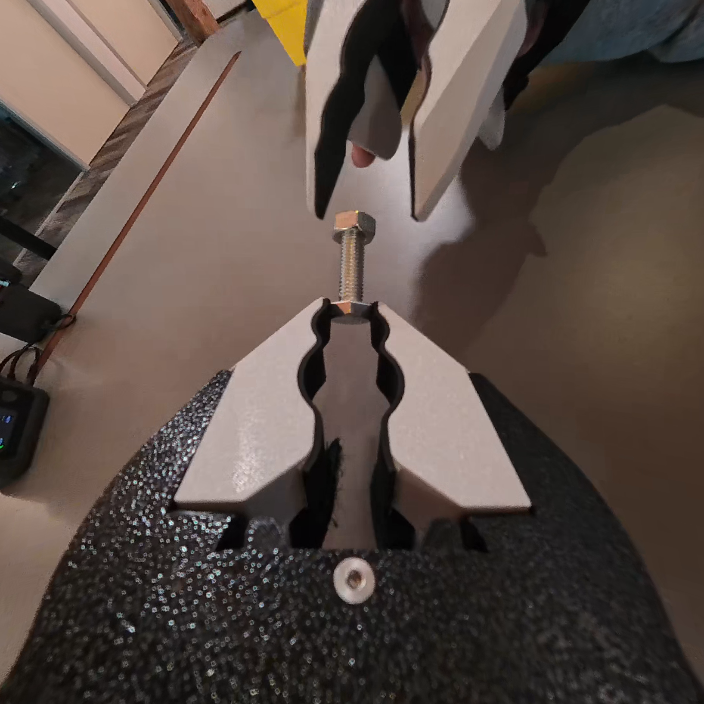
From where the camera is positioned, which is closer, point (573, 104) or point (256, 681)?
point (256, 681)

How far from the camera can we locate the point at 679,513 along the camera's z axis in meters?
0.105

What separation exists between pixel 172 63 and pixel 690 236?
520.7 cm

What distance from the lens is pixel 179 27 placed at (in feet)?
13.101

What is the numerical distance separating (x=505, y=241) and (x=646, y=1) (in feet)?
0.355

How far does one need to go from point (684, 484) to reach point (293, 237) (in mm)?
237

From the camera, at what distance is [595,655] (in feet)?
0.147

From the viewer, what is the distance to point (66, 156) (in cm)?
311.2

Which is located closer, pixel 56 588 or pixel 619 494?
pixel 56 588

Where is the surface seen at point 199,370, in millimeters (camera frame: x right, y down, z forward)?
(-102, 11, 231)

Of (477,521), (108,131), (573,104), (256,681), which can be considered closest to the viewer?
(256,681)

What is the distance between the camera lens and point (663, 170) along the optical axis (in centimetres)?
15.0

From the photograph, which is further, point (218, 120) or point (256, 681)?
point (218, 120)

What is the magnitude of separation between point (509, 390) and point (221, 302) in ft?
0.663

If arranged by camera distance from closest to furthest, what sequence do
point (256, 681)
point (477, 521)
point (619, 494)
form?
point (256, 681), point (477, 521), point (619, 494)

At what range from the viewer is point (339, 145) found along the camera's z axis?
135mm

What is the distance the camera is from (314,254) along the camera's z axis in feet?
0.754

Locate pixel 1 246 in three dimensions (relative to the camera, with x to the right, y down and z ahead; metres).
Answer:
(-3.004, -0.914, 2.907)

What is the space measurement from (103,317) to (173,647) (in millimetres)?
358

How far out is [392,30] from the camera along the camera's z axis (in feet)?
0.468

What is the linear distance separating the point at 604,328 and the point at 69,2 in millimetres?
5080

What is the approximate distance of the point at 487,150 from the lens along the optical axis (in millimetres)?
201

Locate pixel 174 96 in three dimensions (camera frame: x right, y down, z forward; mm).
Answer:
(-298, -428, 560)
